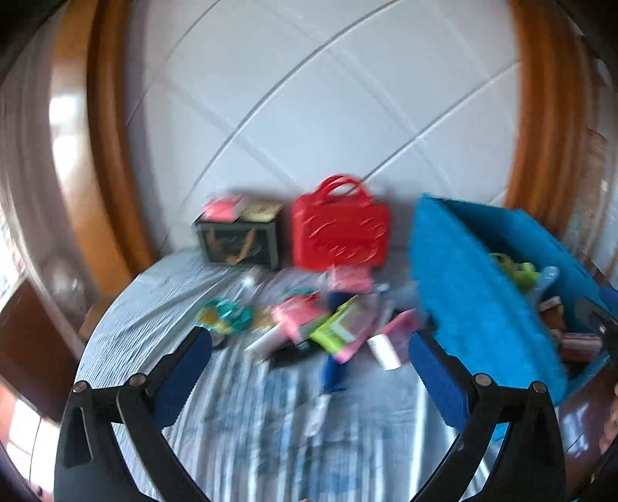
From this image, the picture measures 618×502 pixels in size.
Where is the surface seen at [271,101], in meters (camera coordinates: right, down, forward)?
(-0.116, -0.491, 0.612)

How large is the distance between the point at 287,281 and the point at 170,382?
0.691m

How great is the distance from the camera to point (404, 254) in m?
0.899

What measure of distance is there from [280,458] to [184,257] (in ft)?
2.616

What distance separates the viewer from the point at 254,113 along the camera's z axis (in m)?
0.633

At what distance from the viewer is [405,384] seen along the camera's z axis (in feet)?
1.469

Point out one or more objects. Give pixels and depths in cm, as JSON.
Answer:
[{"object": "teal trinket", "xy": [226, 314], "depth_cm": 59.3}, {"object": "dark box", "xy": [239, 241], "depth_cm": 73.0}, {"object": "striped table", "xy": [239, 417], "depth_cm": 39.3}, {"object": "red case", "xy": [339, 235], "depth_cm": 69.4}]

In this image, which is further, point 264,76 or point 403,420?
point 264,76

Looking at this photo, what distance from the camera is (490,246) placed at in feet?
1.988

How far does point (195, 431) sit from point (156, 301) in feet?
1.501

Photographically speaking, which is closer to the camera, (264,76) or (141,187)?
(264,76)

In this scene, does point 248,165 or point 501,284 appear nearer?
point 501,284

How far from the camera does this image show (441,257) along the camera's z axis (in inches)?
18.76

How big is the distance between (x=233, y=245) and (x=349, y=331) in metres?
0.453

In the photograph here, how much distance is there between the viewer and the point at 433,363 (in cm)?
8.3

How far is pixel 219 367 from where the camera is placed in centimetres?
49.2

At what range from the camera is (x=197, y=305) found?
655 millimetres

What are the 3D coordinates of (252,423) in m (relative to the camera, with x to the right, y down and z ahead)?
(-0.114, 0.330, 0.384)
